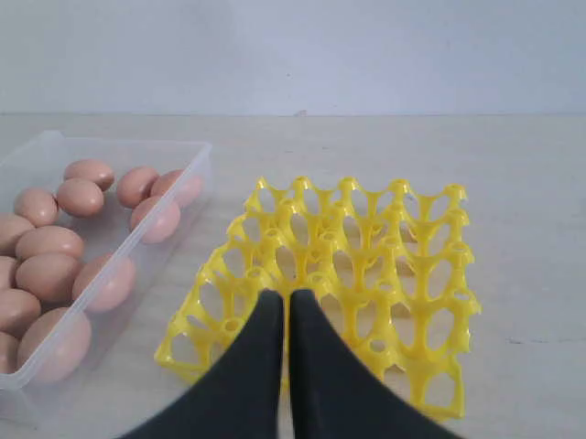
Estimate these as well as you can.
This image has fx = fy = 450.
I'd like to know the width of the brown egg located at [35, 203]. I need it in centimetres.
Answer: ~4.8 cm
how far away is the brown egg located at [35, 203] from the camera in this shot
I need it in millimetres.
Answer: ~484 mm
